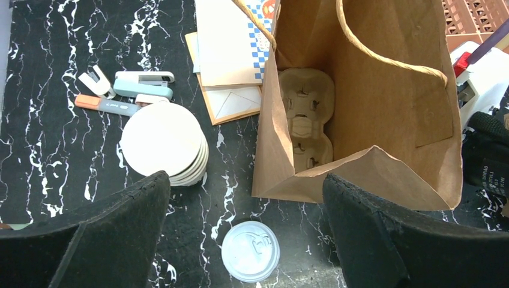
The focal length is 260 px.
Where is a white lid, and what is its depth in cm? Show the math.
Location: (249, 250)
Edges: (223, 261), (277, 243)
Apparent size = sqrt((277 - 223)^2 + (261 - 243)^2) = 57 px
True size: about 9.1 cm
Depth = focal length * true size / apparent size = 260 * 9.1 / 57 = 41.5 cm
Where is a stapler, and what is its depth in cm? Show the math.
Location: (135, 82)
Edges: (115, 82), (167, 85)
Apparent size = sqrt((167 - 115)^2 + (85 - 82)^2) = 52 px
True size: about 9.2 cm
Depth = focal length * true size / apparent size = 260 * 9.2 / 52 = 46.0 cm
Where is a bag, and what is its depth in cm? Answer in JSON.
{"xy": [393, 132], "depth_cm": 25.2}
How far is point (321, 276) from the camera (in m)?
0.425
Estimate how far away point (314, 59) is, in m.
0.424
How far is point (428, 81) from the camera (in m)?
0.205
